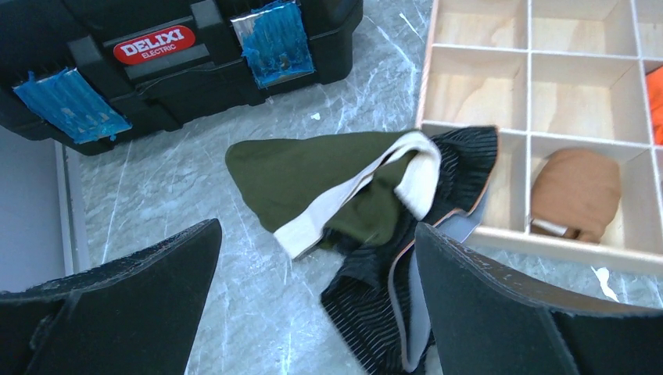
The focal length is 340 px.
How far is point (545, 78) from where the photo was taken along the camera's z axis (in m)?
0.404

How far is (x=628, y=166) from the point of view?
337 millimetres

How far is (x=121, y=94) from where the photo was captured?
34.7 centimetres

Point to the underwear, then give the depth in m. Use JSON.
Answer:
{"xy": [376, 305], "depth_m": 0.285}

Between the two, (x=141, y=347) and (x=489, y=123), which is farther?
(x=489, y=123)

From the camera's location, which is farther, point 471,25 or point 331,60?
point 471,25

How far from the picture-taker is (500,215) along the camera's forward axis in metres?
0.354

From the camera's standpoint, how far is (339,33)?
0.355m

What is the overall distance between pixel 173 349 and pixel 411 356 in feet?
0.737

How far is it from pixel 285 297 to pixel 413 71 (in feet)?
1.075

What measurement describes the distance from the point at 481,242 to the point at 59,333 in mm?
350

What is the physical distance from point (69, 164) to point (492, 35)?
61.6 cm

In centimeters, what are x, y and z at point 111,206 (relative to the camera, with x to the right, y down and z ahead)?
(-28.1, 2.2, 42.8)

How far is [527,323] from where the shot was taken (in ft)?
0.210

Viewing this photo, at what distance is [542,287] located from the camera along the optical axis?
80 millimetres

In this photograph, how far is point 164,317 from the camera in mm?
100

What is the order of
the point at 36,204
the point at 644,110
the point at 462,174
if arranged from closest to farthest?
the point at 462,174 → the point at 644,110 → the point at 36,204

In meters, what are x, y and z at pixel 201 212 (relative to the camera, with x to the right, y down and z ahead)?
(-0.157, 0.027, 0.410)
